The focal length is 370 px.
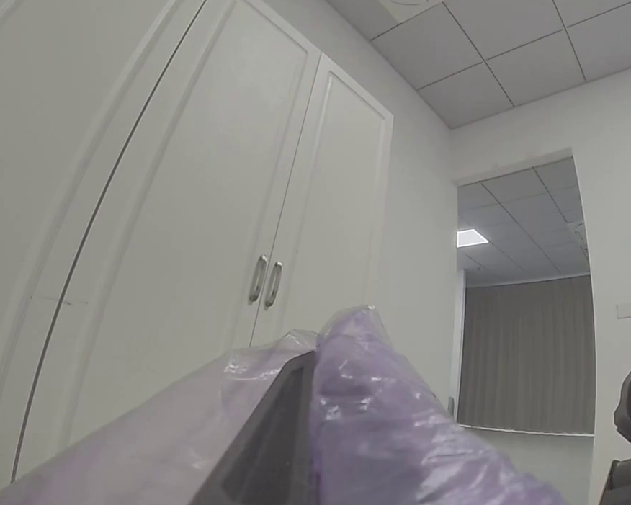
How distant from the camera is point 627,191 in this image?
1864 millimetres

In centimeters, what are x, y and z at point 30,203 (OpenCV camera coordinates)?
(-47.5, -6.0, 53.0)

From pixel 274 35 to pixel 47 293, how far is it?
86.0 centimetres

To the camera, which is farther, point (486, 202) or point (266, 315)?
point (486, 202)

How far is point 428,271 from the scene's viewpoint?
8.165ft

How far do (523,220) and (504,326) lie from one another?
310.5 centimetres

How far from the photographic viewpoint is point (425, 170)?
261.9 cm

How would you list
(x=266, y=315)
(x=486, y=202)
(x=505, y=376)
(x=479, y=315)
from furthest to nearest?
1. (x=479, y=315)
2. (x=505, y=376)
3. (x=486, y=202)
4. (x=266, y=315)

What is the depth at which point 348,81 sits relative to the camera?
3.790 feet

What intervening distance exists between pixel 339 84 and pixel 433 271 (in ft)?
5.663

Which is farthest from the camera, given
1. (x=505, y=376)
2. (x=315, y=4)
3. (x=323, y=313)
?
(x=505, y=376)

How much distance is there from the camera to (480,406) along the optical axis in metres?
6.617

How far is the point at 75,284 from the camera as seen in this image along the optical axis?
22.94 inches

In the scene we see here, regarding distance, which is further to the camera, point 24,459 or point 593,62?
point 593,62

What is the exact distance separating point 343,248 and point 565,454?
241.27 inches

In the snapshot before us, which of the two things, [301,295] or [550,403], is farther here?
[550,403]

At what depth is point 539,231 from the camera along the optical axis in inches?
182.92

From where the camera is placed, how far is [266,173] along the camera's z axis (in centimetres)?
89.1

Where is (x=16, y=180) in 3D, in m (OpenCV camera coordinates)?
(-0.497, -0.096, 0.513)

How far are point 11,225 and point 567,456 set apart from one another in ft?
22.208

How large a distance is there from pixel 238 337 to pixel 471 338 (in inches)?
285.61

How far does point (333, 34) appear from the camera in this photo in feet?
6.707

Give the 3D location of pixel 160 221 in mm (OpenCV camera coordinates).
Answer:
(-301, -53, 698)
